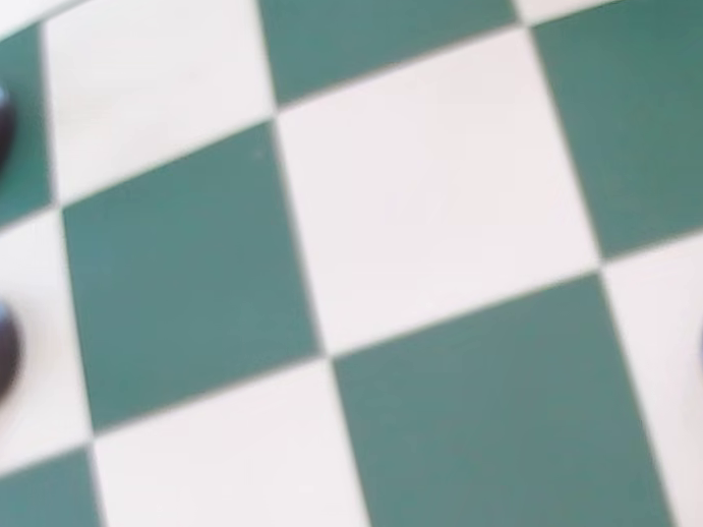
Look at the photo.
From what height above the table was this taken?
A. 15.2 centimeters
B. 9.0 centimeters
A. 15.2 centimeters
